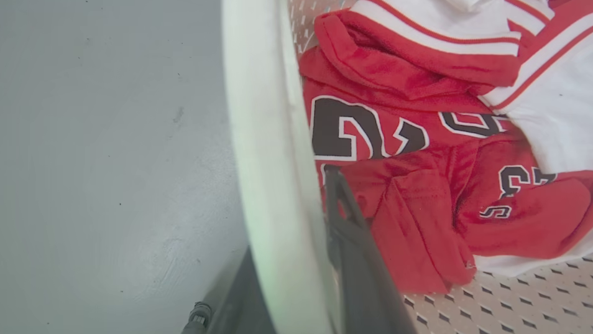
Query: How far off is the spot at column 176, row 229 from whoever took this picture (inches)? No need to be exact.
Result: Somewhere near 10 inches.
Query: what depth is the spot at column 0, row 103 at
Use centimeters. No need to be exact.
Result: Looks like 26 centimeters.
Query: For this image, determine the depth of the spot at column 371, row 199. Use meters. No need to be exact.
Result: Its depth is about 0.23 meters.
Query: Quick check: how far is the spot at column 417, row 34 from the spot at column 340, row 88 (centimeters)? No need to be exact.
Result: My estimate is 6 centimeters.
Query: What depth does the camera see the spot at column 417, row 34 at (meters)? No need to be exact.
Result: It's roughly 0.20 meters from the lens.
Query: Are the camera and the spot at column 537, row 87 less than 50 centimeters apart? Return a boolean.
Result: True
